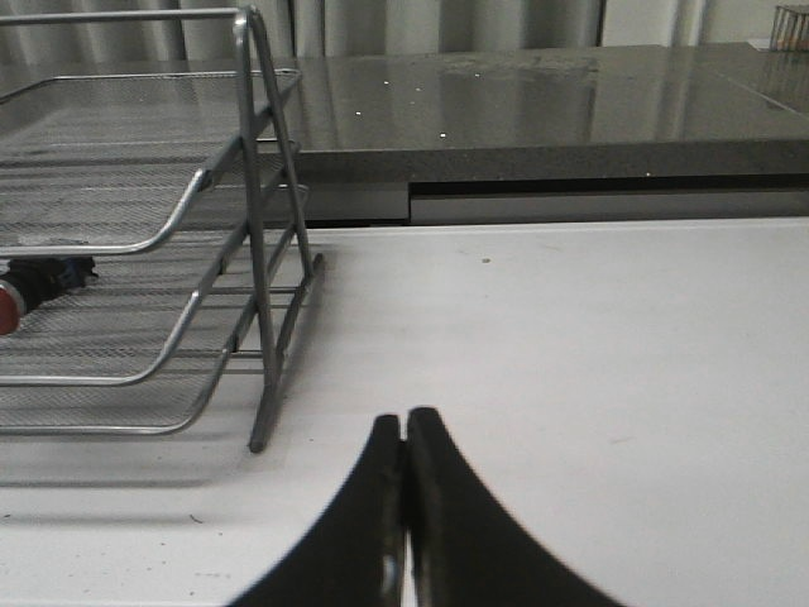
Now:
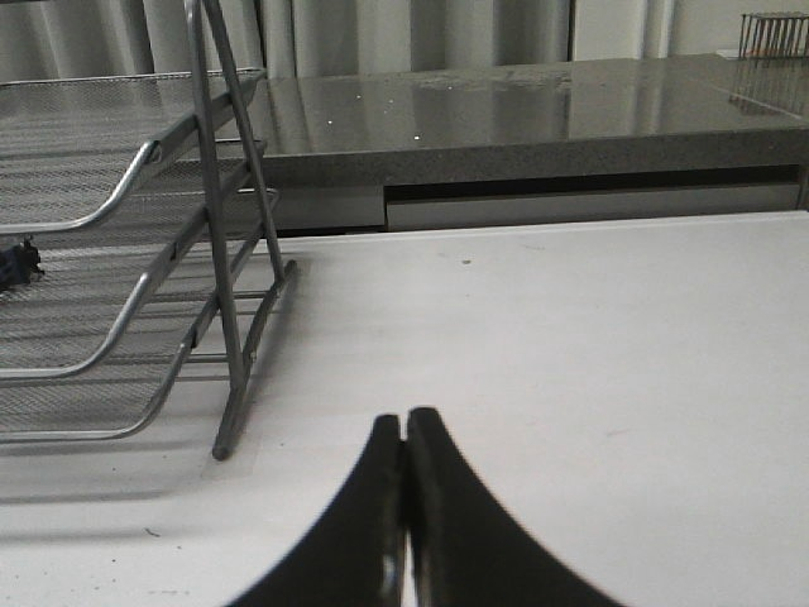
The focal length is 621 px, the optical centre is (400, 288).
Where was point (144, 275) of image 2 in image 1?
[196, 292]
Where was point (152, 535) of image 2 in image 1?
[196, 521]
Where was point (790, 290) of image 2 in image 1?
[798, 302]
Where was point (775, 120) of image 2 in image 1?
[798, 127]
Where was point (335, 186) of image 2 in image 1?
[362, 181]
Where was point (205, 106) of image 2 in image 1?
[250, 125]
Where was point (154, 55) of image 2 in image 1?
[184, 29]
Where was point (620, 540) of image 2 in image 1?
[616, 545]
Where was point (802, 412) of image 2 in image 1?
[795, 429]
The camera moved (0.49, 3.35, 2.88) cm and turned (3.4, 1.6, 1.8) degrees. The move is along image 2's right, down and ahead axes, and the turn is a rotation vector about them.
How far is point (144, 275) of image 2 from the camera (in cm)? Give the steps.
Match in image 1: (196, 292)
Lens distortion: small
Corrected for the turn = (196, 292) rotated by (-3.4, -1.6, -1.8) degrees = (177, 336)
Shift in y = 336 - 275 = 61 px
Pixels from centre = 336 - 288 = 48 px
Depth = (focal length * move down - pixels from centre * move ahead) / shift = (621 * 3.35 - 48 * 2.88) / 61 = (2080.35 - 138.24) / 61 = 1942.11 / 61 = 31.8 cm
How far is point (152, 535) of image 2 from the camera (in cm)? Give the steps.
Match in image 1: (196, 521)
Lens distortion: small
Corrected for the turn = (196, 521) rotated by (-3.4, -1.6, -1.8) degrees = (180, 573)
Shift in y = 573 - 535 = 38 px
Pixels from centre = 573 - 288 = 285 px
Depth = (focal length * move down - pixels from centre * move ahead) / shift = (621 * 3.35 - 285 * 2.88) / 38 = (2080.35 - 820.8) / 38 = 1259.55 / 38 = 33.1 cm
